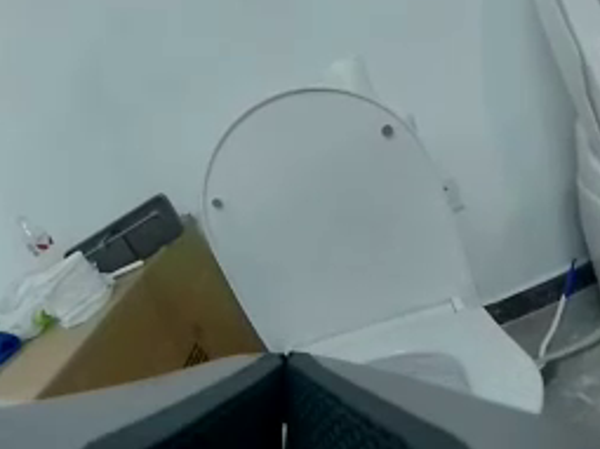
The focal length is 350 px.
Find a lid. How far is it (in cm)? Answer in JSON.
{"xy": [328, 215], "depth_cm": 51.8}
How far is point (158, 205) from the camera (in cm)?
73.6
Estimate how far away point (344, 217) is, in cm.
51.5
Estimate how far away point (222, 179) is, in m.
0.533
